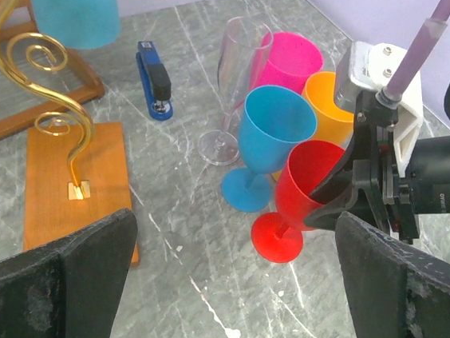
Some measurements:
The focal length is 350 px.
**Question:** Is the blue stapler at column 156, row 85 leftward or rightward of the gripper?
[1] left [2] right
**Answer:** 1

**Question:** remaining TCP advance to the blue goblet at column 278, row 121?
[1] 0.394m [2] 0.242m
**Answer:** 2

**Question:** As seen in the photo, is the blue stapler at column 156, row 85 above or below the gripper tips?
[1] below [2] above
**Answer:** 2

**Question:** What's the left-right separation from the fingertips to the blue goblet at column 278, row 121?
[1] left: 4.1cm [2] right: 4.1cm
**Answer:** 2

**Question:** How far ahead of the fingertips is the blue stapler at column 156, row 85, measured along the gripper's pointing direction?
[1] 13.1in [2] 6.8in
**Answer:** 1

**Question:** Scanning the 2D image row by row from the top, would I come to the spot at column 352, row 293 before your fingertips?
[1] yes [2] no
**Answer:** 2

